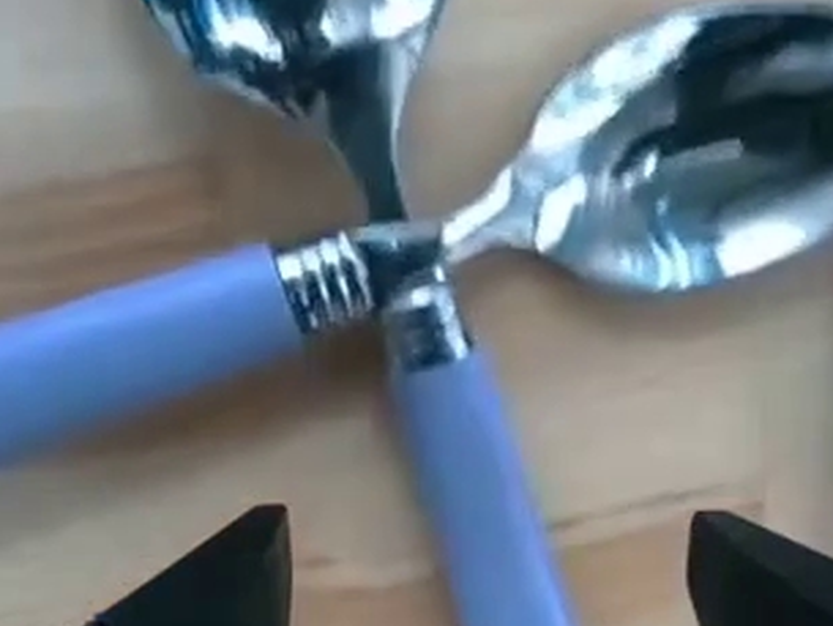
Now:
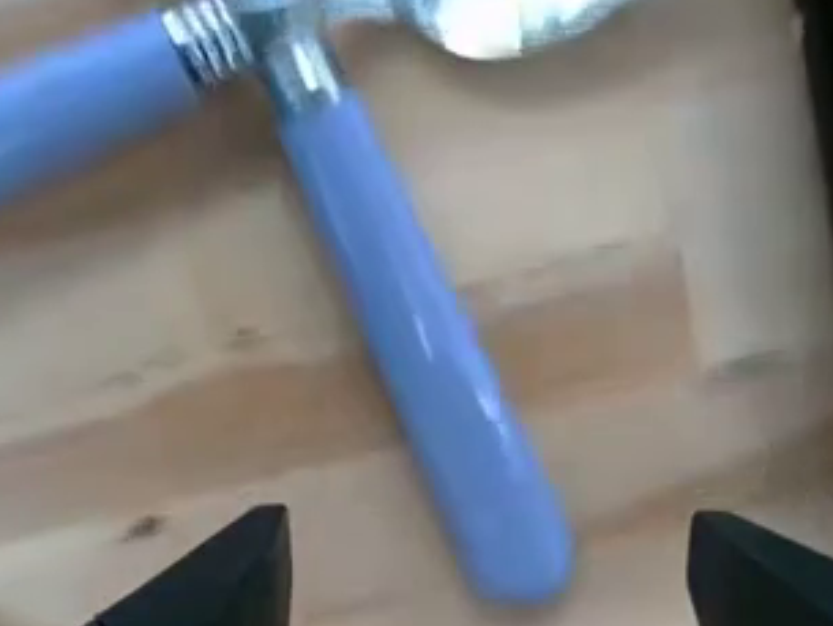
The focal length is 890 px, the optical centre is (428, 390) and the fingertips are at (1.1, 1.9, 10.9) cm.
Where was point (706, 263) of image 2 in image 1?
[787, 505]
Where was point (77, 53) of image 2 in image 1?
[170, 287]
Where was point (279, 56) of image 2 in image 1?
[402, 297]
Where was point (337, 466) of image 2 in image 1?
out of view
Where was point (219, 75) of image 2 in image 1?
[331, 314]
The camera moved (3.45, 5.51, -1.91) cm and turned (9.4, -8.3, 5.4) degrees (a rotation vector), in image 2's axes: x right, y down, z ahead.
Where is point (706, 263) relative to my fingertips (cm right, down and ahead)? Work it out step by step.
Same point in image 1: (787, 505)
Lens distortion: small
Without the rotation = (787, 505) rotated by (-9.4, 8.3, -5.4) degrees = (981, 628)
Shift in y = 628 - 263 = 365 px
Pixels from centre = 628 - 390 = 238 px
Depth = (focal length · move down - pixels from centre · move ahead) / shift = (890 · 5.51 - 238 · (-1.91)) / 365 = (4903.9 - (-454.58)) / 365 = 5358.48 / 365 = 14.7 cm
Right of the camera = (x - centre x) · depth / focal length = (706 - 428) · 14.7 / 890 = 4.6 cm
Down from the camera = (y - centre y) · depth / focal length = (263 - 390) · 14.7 / 890 = -2.1 cm
Offset = (right, down, depth) - fingertips = (4.6, -2.1, 14.7) - (1.1, 1.9, 10.9) = (3.5, -4.0, 3.8) cm
Would the fingertips close on that exact spot? no
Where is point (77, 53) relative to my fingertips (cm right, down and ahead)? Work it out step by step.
Same point in image 1: (170, 287)
Lens distortion: small
Without the rotation = (170, 287) rotated by (-9.4, 8.3, -5.4) degrees = (304, 452)
Shift in y = 452 - 53 = 399 px
Pixels from centre = 452 - 390 = 62 px
Depth = (focal length · move down - pixels from centre · move ahead) / shift = (890 · 5.51 - 62 · (-1.91)) / 399 = (4903.9 - (-118.42)) / 399 = 5022.32 / 399 = 12.6 cm
Right of the camera = (x - centre x) · depth / focal length = (77 - 428) · 12.6 / 890 = -5.0 cm
Down from the camera = (y - centre y) · depth / focal length = (53 - 390) · 12.6 / 890 = -4.8 cm
Offset = (right, down, depth) - fingertips = (-5.0, -4.8, 12.6) - (1.1, 1.9, 10.9) = (-6.1, -6.7, 1.7) cm
Would the fingertips close on that exact spot? no
